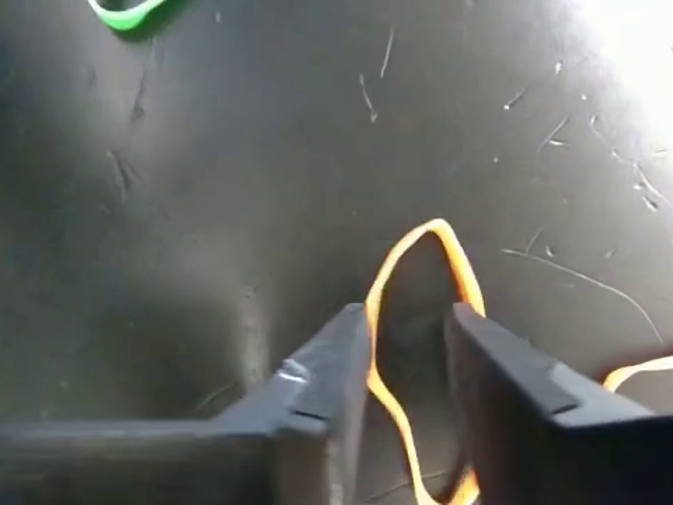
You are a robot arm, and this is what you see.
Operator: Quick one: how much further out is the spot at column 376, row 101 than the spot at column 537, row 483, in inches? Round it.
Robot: 3 inches
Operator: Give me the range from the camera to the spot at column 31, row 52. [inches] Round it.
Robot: 5 inches
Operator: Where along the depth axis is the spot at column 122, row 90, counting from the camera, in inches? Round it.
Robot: 5 inches
